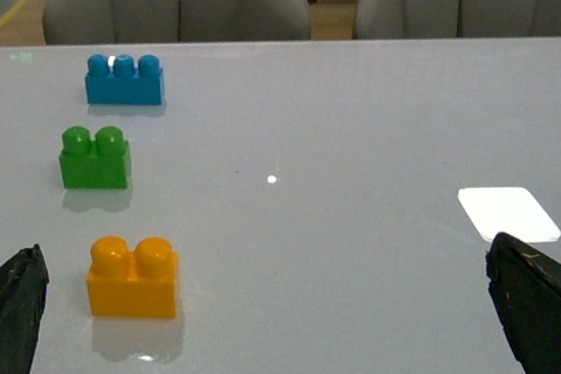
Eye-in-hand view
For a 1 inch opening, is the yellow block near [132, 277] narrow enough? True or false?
False.

